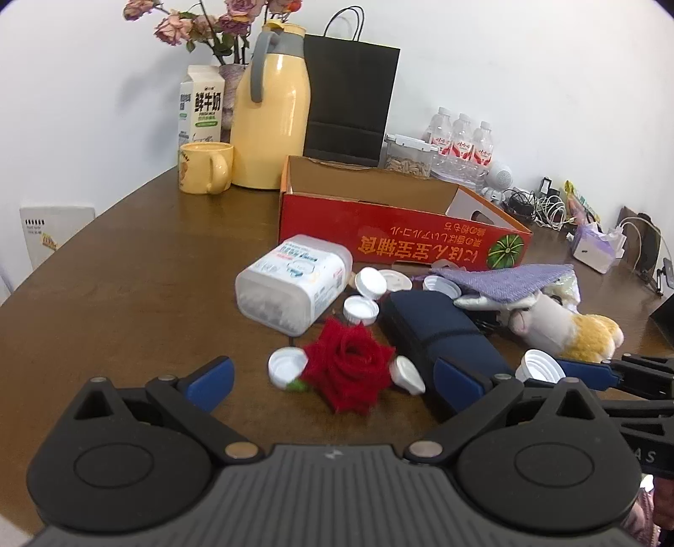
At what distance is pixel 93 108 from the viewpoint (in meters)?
0.599

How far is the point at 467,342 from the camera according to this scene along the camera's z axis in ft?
0.708

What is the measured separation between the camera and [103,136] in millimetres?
650

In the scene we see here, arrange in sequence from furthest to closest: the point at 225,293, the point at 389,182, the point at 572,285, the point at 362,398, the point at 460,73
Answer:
1. the point at 460,73
2. the point at 389,182
3. the point at 572,285
4. the point at 225,293
5. the point at 362,398

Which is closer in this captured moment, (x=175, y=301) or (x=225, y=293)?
(x=175, y=301)

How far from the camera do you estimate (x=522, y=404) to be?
0.260ft

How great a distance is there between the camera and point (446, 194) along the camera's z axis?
560 mm

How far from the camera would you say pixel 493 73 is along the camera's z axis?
25.20 inches

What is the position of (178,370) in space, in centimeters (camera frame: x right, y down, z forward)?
(-10.5, 6.0, 18.7)

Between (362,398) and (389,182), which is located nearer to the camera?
(362,398)

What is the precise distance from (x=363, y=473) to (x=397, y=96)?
822 mm

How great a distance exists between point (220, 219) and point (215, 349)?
24.3cm

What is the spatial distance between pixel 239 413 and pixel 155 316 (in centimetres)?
11.7

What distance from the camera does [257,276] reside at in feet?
0.741

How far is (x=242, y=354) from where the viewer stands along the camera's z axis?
0.696 ft

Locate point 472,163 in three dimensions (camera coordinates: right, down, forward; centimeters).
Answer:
(36.2, -31.0, 72.9)

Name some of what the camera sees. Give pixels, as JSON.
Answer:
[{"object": "clear plastic tub", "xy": [290, 286]}]

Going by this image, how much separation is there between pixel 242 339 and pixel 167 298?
0.281 ft
